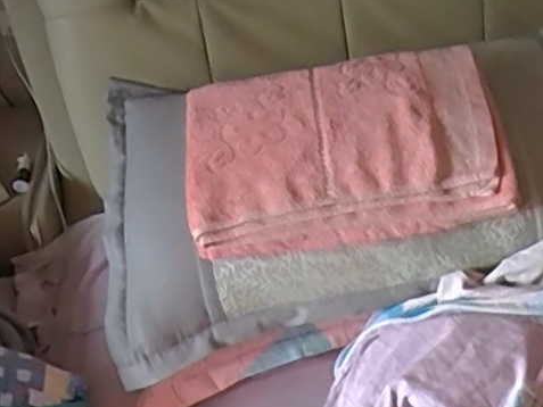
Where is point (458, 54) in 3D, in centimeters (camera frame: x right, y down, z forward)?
(22.1, -17.7, 83.5)

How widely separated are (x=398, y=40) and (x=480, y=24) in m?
0.123

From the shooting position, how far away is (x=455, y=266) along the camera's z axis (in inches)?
31.34

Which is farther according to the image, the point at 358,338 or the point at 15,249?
the point at 15,249

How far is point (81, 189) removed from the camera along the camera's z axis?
1374mm

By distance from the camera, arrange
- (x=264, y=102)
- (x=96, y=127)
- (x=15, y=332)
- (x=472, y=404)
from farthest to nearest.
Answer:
1. (x=96, y=127)
2. (x=15, y=332)
3. (x=264, y=102)
4. (x=472, y=404)

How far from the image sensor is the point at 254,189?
78.4 cm

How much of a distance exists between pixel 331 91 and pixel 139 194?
287 millimetres

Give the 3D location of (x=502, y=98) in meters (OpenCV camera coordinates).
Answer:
(0.278, -0.127, 0.848)

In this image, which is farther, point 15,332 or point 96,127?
point 96,127

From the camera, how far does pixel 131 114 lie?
104.1 cm

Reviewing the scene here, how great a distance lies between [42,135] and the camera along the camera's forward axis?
53.62 inches

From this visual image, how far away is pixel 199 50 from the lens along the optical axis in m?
1.116

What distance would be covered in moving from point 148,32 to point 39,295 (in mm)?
454

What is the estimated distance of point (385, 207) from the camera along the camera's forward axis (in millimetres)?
767

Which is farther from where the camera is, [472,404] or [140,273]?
[140,273]

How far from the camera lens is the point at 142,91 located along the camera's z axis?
1050 millimetres

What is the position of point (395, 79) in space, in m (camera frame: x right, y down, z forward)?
(0.145, -0.146, 0.829)

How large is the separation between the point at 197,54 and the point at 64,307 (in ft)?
1.460

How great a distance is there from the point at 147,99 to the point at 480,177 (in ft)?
1.651

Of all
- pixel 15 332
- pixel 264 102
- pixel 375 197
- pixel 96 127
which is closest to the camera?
pixel 375 197

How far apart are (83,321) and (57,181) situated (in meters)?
0.341

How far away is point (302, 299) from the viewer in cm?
82.3
